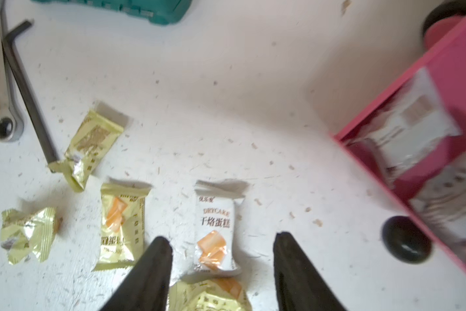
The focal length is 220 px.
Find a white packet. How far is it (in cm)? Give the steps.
Location: (214, 224)
Edge pixels: (194, 229), (234, 230)
Apparent span = √((234 − 194)² + (230 − 229)²) = 40 px
Real span ≈ 3.9 cm
Distance = focal length × real span / apparent span = 220 × 3.9 / 40 = 21.4 cm
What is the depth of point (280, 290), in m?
0.088
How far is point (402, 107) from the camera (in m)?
0.163
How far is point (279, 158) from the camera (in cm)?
23.3
